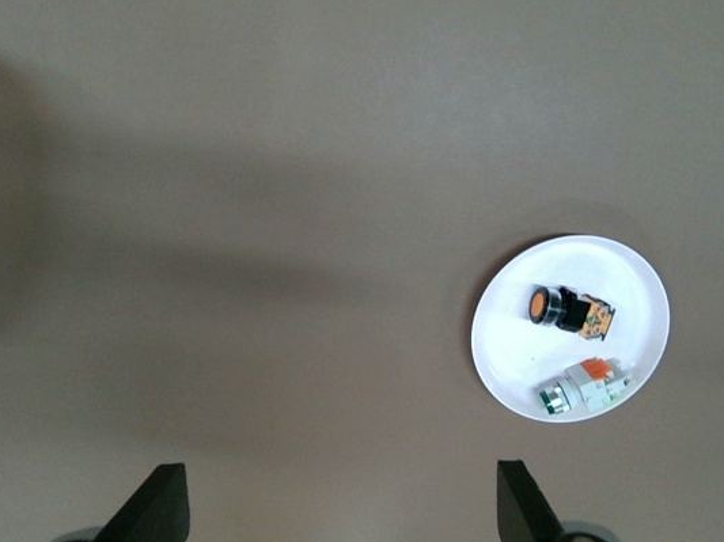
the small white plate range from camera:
50 centimetres
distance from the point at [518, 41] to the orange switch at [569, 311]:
23 centimetres
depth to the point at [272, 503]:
55 centimetres
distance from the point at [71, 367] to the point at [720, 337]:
63 centimetres
